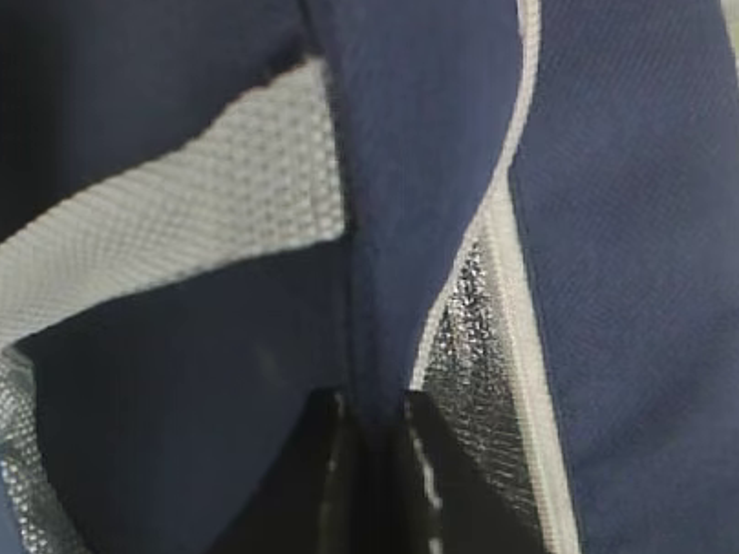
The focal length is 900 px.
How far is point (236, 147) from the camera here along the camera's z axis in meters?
0.103

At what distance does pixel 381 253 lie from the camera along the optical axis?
103 mm

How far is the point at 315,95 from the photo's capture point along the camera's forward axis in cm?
9.7

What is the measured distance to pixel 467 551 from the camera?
88 mm

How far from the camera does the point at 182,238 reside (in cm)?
11.2

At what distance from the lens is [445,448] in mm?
108

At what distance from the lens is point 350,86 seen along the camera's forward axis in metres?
0.097

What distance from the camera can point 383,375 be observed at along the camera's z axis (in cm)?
10.7

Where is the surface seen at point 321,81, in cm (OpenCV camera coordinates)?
(-0.5, -2.1, 9.7)

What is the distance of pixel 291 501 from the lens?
0.096 metres
